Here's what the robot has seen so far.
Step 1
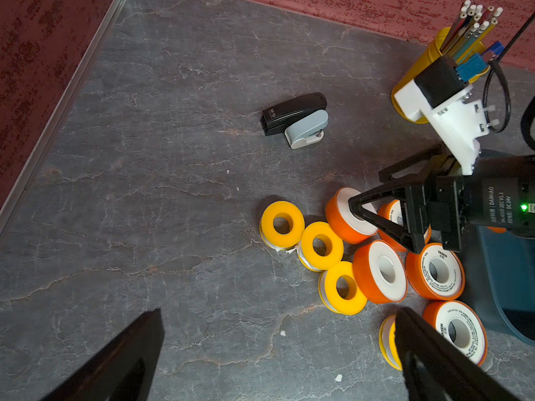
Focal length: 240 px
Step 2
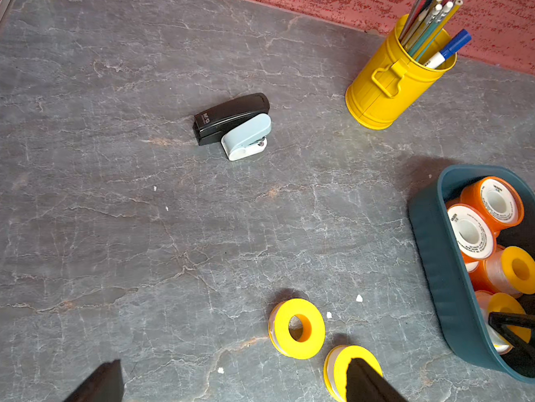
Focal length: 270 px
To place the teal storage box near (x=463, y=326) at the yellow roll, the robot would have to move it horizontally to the left in the image.
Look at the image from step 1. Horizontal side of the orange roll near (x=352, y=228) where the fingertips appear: left
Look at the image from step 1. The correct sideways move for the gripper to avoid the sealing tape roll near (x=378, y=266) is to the left.
